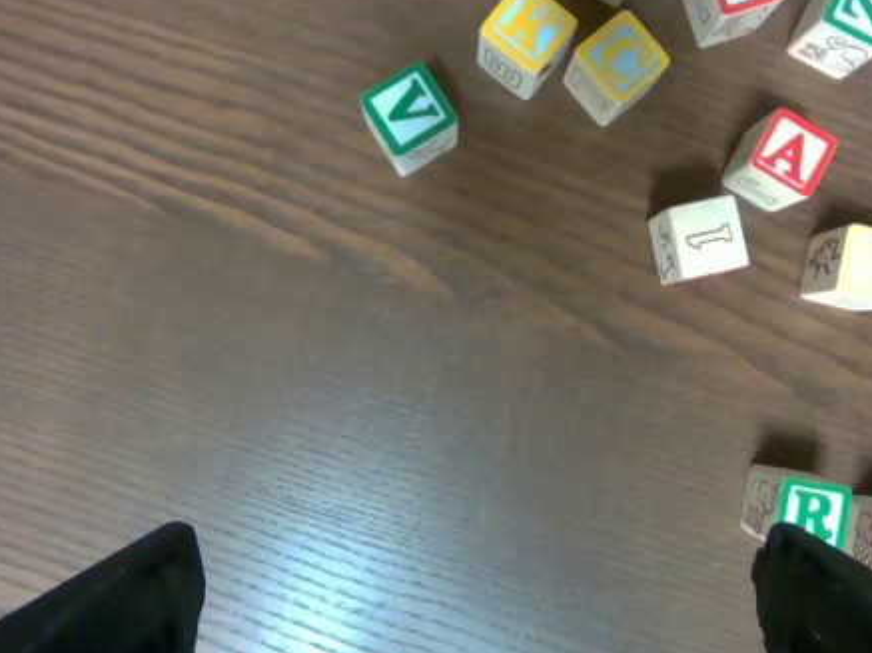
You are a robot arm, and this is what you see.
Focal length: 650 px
(1) To find the cube @ (617, 64) in a copy of this photo flipped top-to-bottom, should you look on the left or right?
Solution: right
(2) If each object's y is its pixel distance from the top edge of the image, which is farther from zero, the pale block @ (697, 232) or the cube @ (617, 64)?
Solution: the pale block
(3) Suppose the image is rotated 180 degrees. Which of the pale block @ (697, 232) or the cube @ (617, 64) would end up nearer the top edge?
Solution: the pale block
(4) Which side edge, right or left, could the pale block @ (697, 232) reach only after the longer sideways trip?
Solution: left
